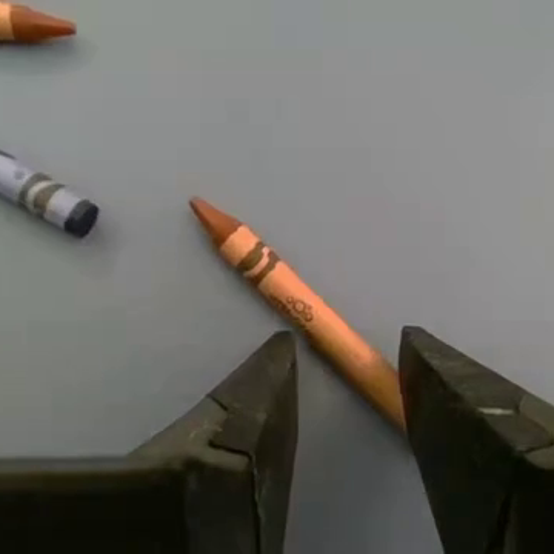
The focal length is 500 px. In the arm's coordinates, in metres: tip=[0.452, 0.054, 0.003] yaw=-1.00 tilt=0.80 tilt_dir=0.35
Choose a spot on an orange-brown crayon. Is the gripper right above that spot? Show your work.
Orange-brown crayon: pixel (291, 300)
Spot straight below the gripper: (346, 363)
Error right in the image: about -0.013 m
Error up in the image: about 0.013 m
Image right, in the arm's axes = (cos(yaw), sin(yaw)) = (cos(-1.00), sin(-1.00)) = (0.540, -0.841)
Image up, in the arm's axes = (-sin(yaw), cos(yaw)) = (0.841, 0.540)
Move = error right * image right + error up * image up = -0.013 * (0.540, -0.841) + 0.013 * (0.841, 0.540) = (0.004, 0.018) m
Goal = tip + move = (0.452, 0.054) + (0.004, 0.018) = (0.456, 0.072) m
Distance to move = sqrt(0.004^2 + 0.018^2) = 0.018 m
Lined up (within 0.02 m)? 0.018 < 0.02, so yes
